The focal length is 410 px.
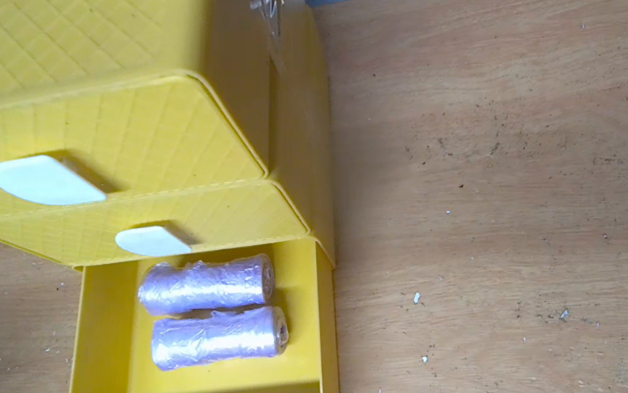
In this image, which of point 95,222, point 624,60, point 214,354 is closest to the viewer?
point 95,222

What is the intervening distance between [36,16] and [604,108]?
0.394 m

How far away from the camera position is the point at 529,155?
344 millimetres

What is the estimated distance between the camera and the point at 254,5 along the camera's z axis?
0.739 ft

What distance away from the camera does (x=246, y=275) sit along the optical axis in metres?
0.322

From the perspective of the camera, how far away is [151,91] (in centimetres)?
16.2

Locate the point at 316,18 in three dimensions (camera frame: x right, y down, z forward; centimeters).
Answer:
(0.7, -17.4, 47.5)

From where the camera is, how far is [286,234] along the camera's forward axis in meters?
0.271

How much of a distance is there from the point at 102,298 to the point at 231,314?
0.107m

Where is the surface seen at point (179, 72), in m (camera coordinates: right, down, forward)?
(-0.046, -0.039, 0.158)

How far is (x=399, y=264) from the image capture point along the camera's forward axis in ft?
1.099

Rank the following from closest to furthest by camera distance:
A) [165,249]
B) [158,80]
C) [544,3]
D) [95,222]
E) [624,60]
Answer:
1. [158,80]
2. [95,222]
3. [165,249]
4. [624,60]
5. [544,3]

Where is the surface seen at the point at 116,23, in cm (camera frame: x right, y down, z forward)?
(-7.4, -5.9, 17.8)

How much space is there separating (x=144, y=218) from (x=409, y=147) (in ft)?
0.762

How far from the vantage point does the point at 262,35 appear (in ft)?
0.760

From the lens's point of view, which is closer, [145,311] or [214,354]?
[214,354]

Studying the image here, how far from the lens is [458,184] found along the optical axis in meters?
0.351

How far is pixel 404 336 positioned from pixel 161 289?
195 millimetres

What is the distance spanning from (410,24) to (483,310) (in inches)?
11.03

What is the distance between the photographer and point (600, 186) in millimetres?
317

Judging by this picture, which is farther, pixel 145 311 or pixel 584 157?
pixel 145 311

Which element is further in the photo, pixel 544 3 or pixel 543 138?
pixel 544 3

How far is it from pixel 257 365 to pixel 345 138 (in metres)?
0.207
